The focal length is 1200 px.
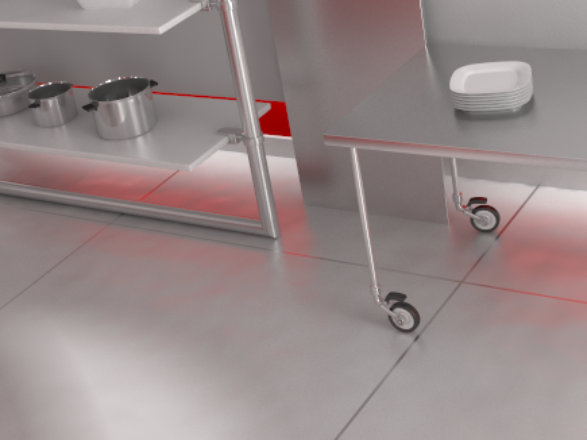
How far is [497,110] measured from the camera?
3.45m

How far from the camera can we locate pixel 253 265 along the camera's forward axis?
428 cm

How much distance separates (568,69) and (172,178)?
6.39ft

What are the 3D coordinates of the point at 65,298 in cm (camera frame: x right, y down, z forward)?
(-82, 28, 428)

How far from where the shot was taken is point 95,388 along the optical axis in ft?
12.3

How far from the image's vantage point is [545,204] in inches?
171

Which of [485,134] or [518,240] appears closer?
[485,134]

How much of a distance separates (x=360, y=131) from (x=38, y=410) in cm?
131

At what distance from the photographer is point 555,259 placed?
4.01 meters

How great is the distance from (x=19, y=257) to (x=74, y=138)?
0.53 metres

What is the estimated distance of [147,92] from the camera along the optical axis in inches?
174

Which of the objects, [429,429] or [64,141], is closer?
[429,429]

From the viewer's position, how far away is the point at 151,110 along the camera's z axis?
4.45 metres

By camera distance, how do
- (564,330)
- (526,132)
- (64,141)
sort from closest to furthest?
(526,132)
(564,330)
(64,141)

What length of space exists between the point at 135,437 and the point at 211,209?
4.57ft

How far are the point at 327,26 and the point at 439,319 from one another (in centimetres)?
109

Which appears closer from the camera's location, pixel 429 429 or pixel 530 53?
pixel 429 429

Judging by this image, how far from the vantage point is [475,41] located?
3978 mm

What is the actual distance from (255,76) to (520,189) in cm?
106

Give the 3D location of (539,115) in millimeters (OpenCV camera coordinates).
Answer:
(678, -293, 3383)

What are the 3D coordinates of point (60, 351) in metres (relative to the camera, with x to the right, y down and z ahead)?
(-0.78, 0.44, 3.98)

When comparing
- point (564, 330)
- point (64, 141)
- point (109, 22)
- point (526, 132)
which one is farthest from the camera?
point (64, 141)

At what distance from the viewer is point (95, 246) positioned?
460 cm
